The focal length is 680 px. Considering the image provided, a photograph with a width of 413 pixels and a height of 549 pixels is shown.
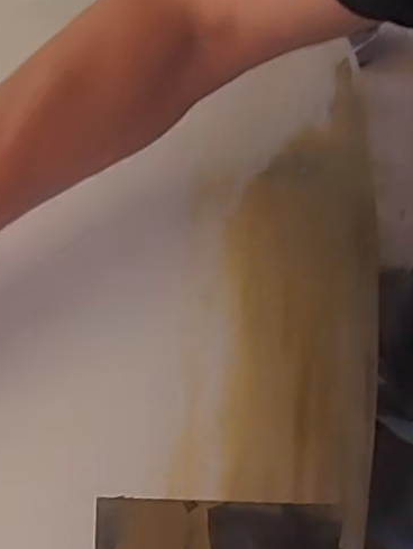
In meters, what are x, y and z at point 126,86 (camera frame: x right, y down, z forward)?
(-0.047, -0.109, 0.410)

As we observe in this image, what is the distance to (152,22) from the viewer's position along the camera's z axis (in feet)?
1.316

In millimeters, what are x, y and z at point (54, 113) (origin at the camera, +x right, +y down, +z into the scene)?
(-87, -91, 401)

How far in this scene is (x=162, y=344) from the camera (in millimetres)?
510

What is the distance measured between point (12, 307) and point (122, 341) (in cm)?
8.1

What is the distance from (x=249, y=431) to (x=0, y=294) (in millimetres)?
199

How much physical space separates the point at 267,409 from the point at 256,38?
0.823 feet

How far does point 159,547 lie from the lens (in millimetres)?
305

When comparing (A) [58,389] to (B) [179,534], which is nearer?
(B) [179,534]

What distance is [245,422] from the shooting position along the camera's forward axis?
48.1 centimetres

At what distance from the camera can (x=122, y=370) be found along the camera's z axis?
0.501 m

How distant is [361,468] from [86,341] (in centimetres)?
22.1

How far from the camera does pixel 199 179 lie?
1.837 ft

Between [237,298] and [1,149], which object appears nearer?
[1,149]

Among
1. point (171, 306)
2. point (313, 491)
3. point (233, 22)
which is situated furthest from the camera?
point (171, 306)

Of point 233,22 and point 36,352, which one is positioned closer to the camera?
point 233,22

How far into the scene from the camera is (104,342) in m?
0.501

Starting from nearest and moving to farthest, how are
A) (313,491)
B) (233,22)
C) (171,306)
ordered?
(233,22), (313,491), (171,306)

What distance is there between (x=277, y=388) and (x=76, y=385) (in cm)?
14.7

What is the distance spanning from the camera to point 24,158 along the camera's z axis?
40.7 cm

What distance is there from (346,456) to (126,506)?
236mm

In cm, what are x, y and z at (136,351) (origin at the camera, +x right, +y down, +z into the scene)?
(-5.2, 5.7, 50.5)

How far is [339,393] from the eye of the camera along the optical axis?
1.714 ft
